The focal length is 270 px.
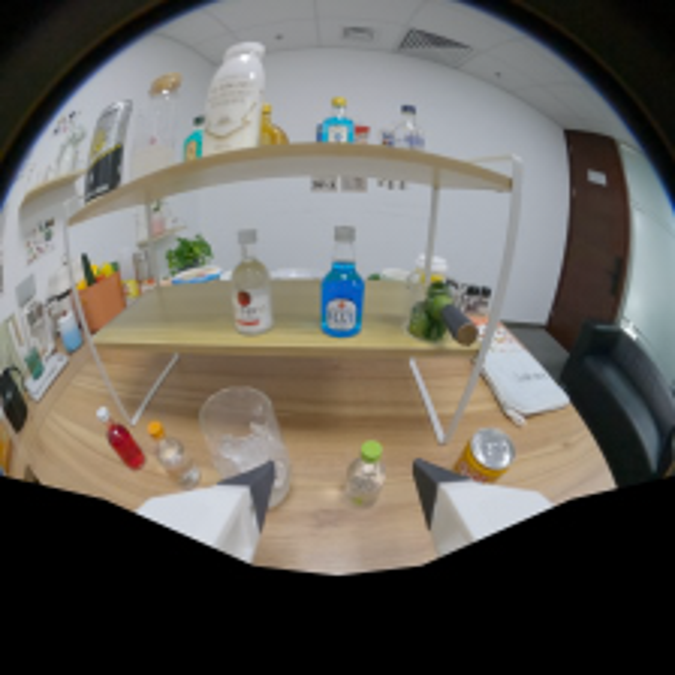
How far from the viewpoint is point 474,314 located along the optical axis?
69.8 centimetres

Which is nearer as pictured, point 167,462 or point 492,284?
point 167,462

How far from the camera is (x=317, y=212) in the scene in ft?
5.938

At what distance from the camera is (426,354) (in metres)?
0.240

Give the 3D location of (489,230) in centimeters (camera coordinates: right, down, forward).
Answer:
(131.7, -94.5, 186.3)

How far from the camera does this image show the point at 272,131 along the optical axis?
234mm

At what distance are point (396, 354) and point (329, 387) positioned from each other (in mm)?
208

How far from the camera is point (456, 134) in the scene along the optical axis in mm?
1439

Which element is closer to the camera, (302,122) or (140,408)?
(140,408)

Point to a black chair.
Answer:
(622,399)

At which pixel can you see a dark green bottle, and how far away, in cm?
(441,311), 21.6 cm

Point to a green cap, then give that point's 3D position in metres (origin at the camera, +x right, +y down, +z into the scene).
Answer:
(372,450), at (0.029, 0.094, 0.208)

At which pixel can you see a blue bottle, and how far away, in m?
(345, 287), 0.224 m

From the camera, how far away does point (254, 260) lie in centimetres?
22.2

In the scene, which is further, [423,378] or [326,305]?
[423,378]

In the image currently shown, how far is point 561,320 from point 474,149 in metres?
1.995

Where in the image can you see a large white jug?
(236, 94)

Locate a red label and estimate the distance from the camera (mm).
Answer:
(251,311), 232 mm

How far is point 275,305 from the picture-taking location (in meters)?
0.309

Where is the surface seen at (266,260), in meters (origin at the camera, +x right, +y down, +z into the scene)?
(-0.566, -0.629, 1.987)

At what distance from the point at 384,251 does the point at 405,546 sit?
2019 mm

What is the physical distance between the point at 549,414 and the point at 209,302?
23.22 inches

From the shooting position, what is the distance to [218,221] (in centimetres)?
178.7
